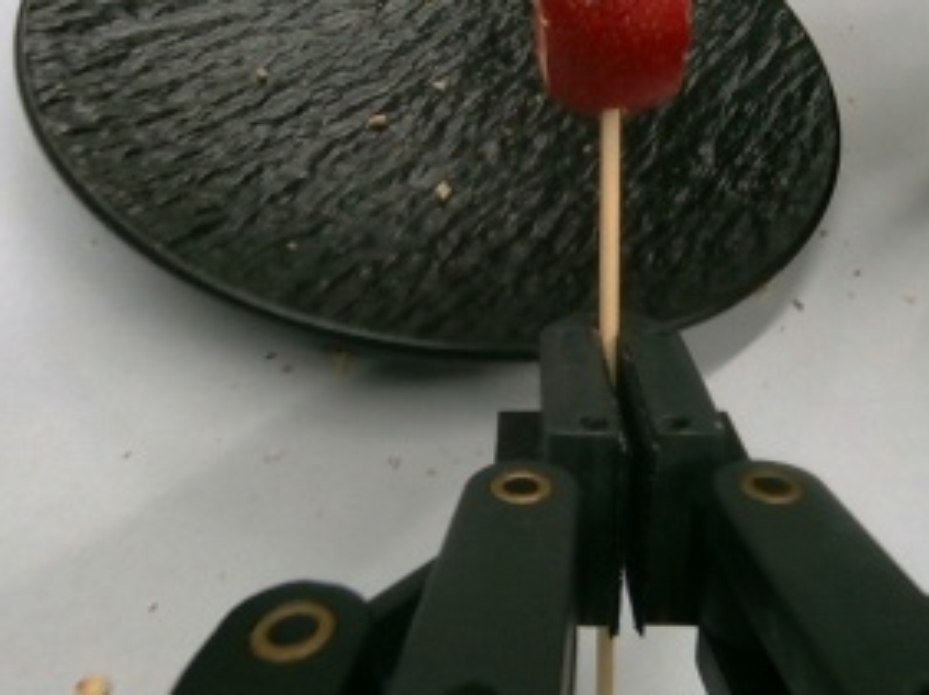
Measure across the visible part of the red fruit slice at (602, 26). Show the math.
Physical size ≈ 1.8 cm
Endpoints: (538, 26), (690, 26)
Size in pixels = 690 - 538 = 152 px
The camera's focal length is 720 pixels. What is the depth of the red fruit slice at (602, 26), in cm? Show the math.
Distance from the camera = focal length · physical size / size in pixels = 720 · 1.8 / 152 = 8.5 cm
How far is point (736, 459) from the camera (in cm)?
7.9
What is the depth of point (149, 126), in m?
0.157
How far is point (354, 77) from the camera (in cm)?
18.9
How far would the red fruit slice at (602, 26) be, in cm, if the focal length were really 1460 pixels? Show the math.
Distance from the camera = focal length · physical size / size in pixels = 1460 · 1.8 / 152 = 17.3 cm
